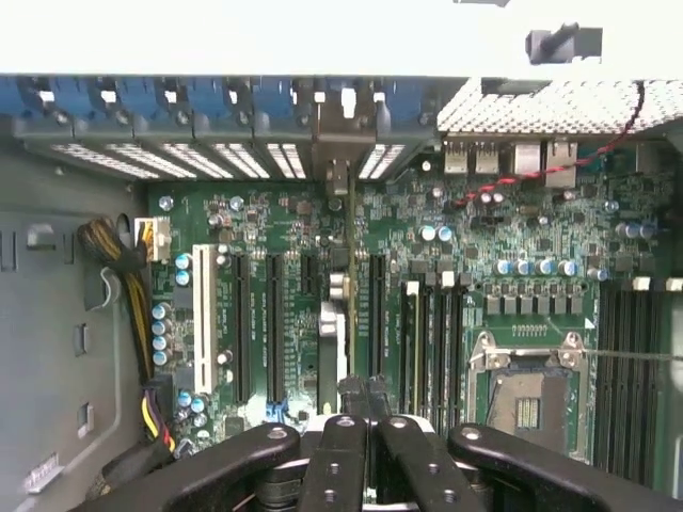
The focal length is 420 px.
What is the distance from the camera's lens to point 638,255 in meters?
0.259

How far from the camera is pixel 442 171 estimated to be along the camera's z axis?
0.249m

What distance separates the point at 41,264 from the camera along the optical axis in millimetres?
167

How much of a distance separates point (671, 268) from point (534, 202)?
9.6cm

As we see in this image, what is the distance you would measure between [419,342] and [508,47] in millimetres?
184

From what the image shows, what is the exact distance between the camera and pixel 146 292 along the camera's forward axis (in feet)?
0.798

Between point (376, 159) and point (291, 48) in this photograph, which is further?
point (376, 159)

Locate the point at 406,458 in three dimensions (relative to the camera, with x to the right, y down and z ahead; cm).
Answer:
(1.4, 4.3, 9.1)

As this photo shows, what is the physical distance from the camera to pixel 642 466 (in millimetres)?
265

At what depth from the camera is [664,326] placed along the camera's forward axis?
0.261 m

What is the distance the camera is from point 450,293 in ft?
0.825

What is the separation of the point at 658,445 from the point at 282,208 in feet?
0.921

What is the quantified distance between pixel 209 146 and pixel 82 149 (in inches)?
1.92

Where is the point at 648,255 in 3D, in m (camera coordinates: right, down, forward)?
(0.192, -0.004, 0.259)

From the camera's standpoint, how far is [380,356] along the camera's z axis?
0.830 feet

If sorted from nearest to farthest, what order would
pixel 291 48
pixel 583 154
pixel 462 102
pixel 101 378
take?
1. pixel 291 48
2. pixel 462 102
3. pixel 101 378
4. pixel 583 154

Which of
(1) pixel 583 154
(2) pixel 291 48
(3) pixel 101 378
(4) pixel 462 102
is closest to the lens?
(2) pixel 291 48

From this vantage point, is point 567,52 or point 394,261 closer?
point 567,52

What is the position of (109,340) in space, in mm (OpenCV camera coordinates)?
(-121, 42, 219)

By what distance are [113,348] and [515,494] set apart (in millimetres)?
208

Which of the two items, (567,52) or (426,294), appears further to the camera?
(426,294)

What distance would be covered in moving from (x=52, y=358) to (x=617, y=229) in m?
0.310

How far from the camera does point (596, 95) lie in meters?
0.162
